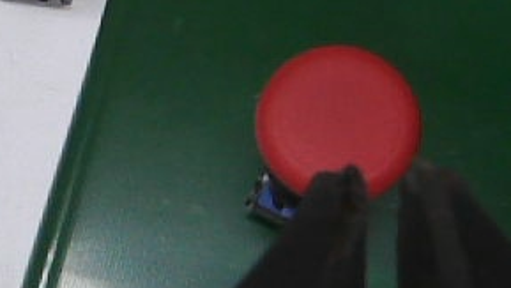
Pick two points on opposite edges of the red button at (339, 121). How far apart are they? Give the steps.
Actual size ≈ 4.0 cm
Edges: (257, 121), (419, 121)
Apparent size = 419 - 257 = 162 px
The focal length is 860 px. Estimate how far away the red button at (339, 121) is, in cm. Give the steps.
Distance = focal length × actual size / apparent size = 860 × 4.0 / 162 = 21.2 cm
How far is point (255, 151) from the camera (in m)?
0.27
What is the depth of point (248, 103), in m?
0.28
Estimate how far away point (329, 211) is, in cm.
10.4
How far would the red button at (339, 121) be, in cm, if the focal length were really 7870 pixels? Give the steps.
Distance = focal length × actual size / apparent size = 7870 × 4.0 / 162 = 194.3 cm
